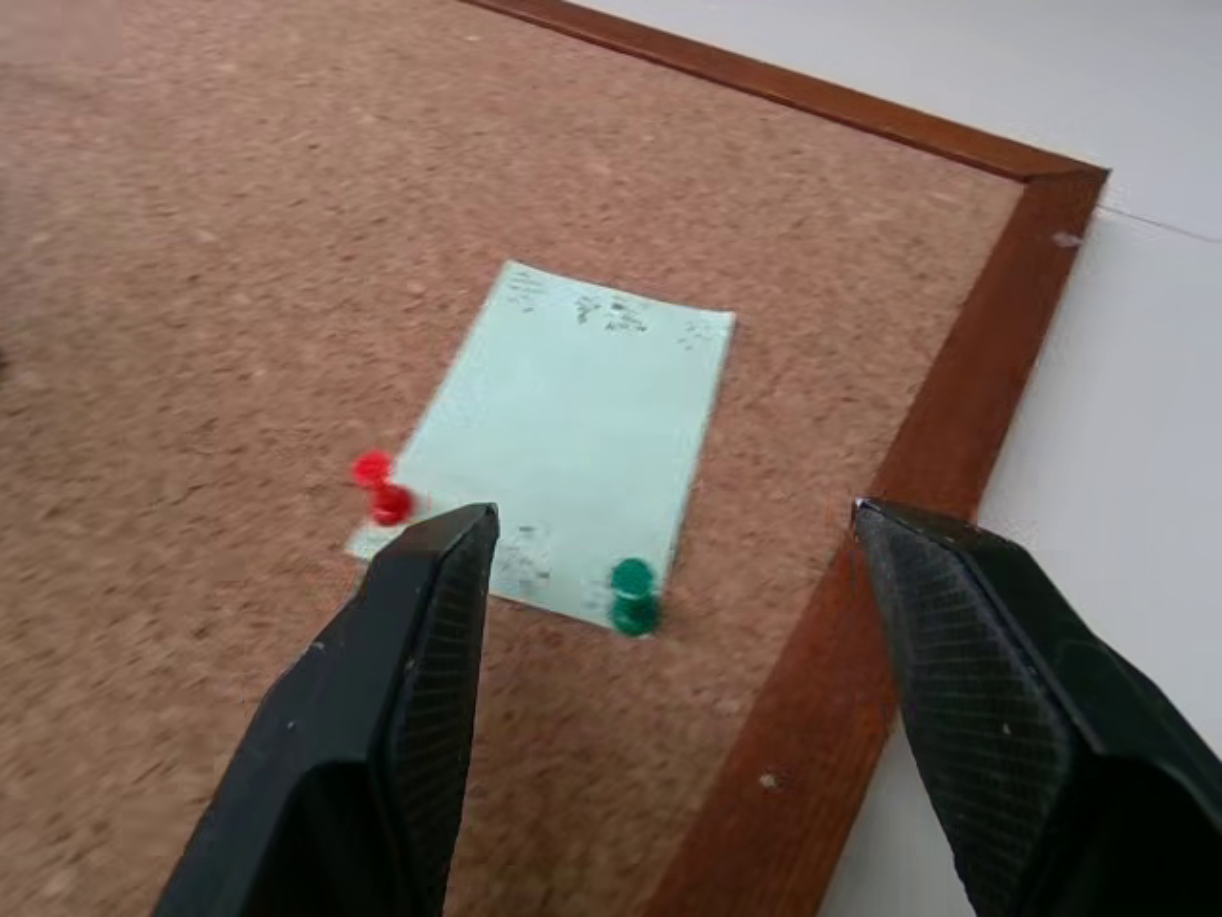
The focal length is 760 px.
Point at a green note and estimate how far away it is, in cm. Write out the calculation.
Position in the image: (558, 447)
Endpoints: (427, 410), (693, 478)
Apparent span = √((693 − 427)² + (478 − 410)²) = 275 px
Actual span ≈ 5.1 cm
Distance from the camera = focal length × actual span / apparent span = 760 × 5.1 / 275 = 14.1 cm
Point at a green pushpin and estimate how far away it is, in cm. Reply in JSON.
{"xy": [632, 593], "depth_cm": 11.3}
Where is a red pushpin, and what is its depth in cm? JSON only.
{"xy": [382, 491], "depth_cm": 12.2}
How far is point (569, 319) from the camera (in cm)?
15.8
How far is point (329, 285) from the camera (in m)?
0.16
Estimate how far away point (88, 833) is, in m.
0.09
